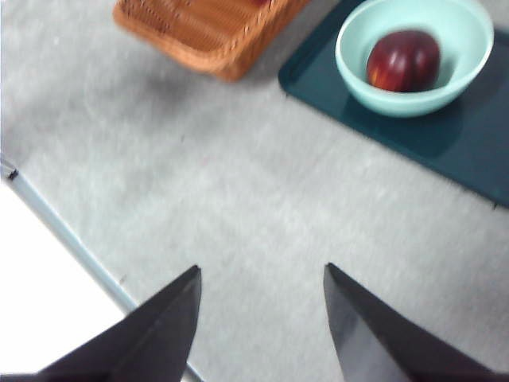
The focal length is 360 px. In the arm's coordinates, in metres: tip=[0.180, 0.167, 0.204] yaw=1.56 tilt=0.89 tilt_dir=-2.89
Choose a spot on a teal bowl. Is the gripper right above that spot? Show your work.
Teal bowl: at (413, 97)
Where the gripper would land: (331, 333)
Error right in the picture ≈ 0.086 m
Error up in the picture ≈ 0.169 m
Picture right, in the arm's axes = (cos(yaw), sin(yaw)) = (cos(1.56), sin(1.56)) = (0.011, 1.000)
Picture up, in the arm's axes = (-sin(yaw), cos(yaw)) = (-1.000, 0.011)
Move = error right × picture right + error up × picture up = 0.086 × (0.011, 1.000) + 0.169 × (-1.000, 0.011) = (-0.168, 0.088) m
Goal = tip + move = (0.180, 0.167) + (-0.168, 0.088) = (0.012, 0.255) m
Distance to move = √((-0.168)² + 0.088²) = 0.190 m
Lined up (within 0.02 m)? 0.190 ≥ 0.02, so no
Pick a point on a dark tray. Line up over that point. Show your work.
Dark tray: at (469, 152)
Where the gripper would land: (331, 333)
Error right in the picture ≈ 0.128 m
Error up in the picture ≈ 0.139 m
Picture right, in the arm's axes = (cos(yaw), sin(yaw)) = (cos(1.56), sin(1.56)) = (0.011, 1.000)
Picture up, in the arm's axes = (-sin(yaw), cos(yaw)) = (-1.000, 0.011)
Move = error right × picture right + error up × picture up = 0.128 × (0.011, 1.000) + 0.139 × (-1.000, 0.011) = (-0.138, 0.130) m
Goal = tip + move = (0.180, 0.167) + (-0.138, 0.130) = (0.042, 0.297) m
Distance to move = √((-0.138)² + 0.130²) = 0.190 m
Already lined up (within 0.02 m)? 0.190 ≥ 0.02, so no
